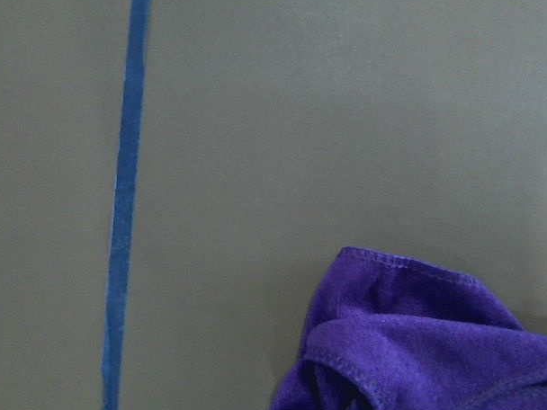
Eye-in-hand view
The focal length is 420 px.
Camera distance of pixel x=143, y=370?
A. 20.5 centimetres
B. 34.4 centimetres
A
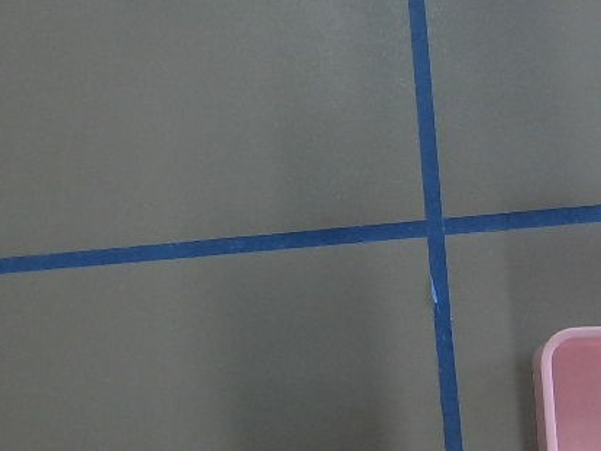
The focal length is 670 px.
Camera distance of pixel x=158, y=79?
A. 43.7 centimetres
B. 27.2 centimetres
A
